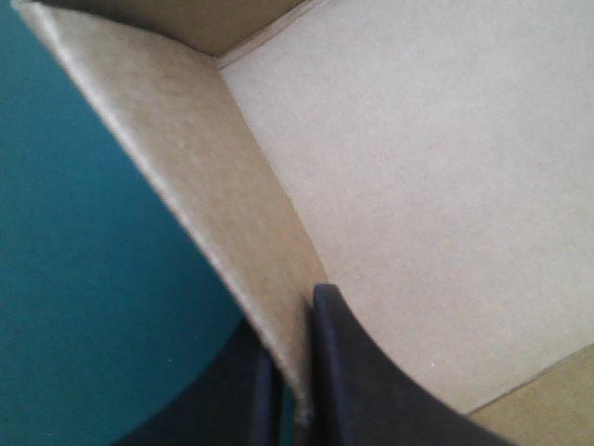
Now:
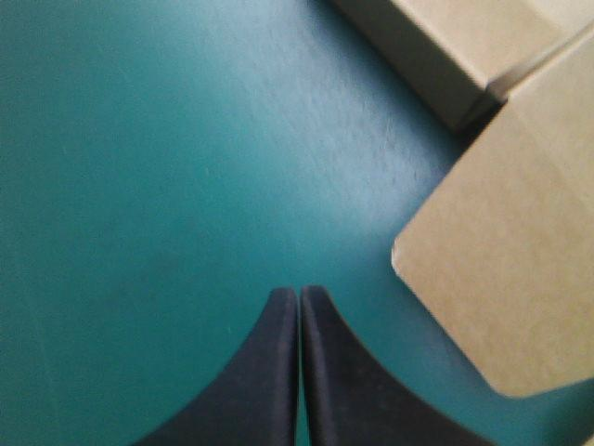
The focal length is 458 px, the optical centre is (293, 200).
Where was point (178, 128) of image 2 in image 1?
out of view
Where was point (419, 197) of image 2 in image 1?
out of view
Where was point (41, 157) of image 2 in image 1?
out of view
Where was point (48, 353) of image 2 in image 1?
out of view
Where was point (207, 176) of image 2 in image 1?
out of view
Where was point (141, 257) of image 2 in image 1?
out of view
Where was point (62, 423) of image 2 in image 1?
out of view
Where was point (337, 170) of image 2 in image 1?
out of view
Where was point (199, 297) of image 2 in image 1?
out of view
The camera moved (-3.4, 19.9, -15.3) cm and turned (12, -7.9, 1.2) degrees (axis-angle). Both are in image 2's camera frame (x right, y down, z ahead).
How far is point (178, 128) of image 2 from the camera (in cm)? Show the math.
Match in image 1: out of view, so can't triangulate
Depth ≈ 35.2 cm
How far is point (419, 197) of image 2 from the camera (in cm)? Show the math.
Match in image 1: out of view, so can't triangulate
Depth ≈ 31.4 cm
